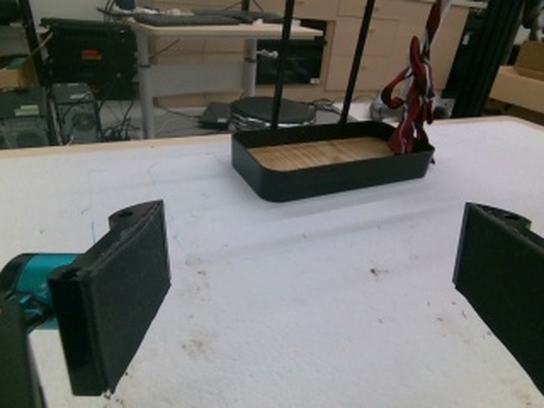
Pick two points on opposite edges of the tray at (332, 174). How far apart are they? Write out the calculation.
Actual size ≈ 20.3 cm
Opposite edges: (235, 168), (432, 151)
Size in pixels = √((432 − 235)² + (168 − 151)²) = 198 px
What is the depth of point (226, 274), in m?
0.24
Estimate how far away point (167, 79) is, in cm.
229.3
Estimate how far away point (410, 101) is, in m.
0.39
